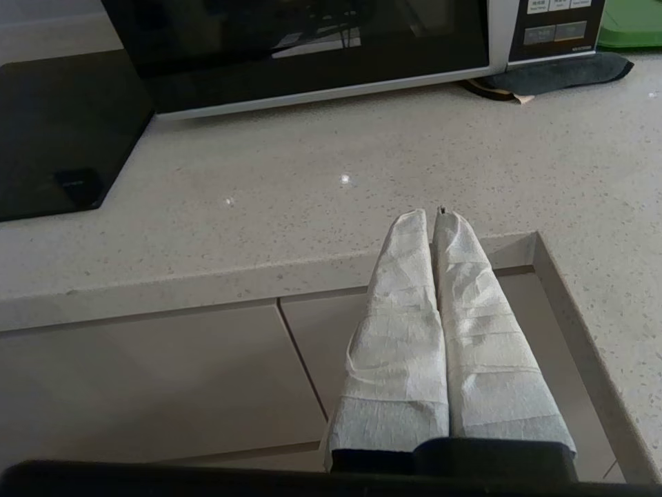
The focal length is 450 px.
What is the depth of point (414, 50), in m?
0.460
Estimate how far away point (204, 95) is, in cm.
46.4
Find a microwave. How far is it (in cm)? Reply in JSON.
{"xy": [231, 56], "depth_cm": 44.3}
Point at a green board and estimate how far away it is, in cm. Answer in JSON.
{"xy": [645, 23], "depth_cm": 56.2}
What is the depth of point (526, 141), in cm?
43.5
